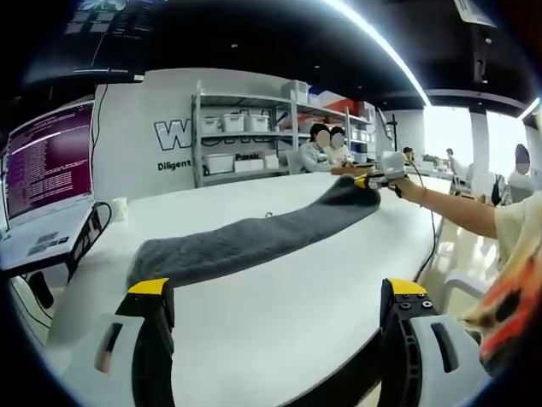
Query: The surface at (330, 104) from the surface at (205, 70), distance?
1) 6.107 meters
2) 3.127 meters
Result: 2)
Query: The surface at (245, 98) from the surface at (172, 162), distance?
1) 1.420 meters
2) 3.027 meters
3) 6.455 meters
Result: 1)
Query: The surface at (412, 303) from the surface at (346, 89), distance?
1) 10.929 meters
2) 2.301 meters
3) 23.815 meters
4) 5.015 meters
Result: 4)
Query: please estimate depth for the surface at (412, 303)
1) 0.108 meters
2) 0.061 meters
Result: 2)
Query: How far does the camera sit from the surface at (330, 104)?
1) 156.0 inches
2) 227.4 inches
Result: 1)
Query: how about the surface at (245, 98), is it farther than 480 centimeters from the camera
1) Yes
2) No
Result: 2)
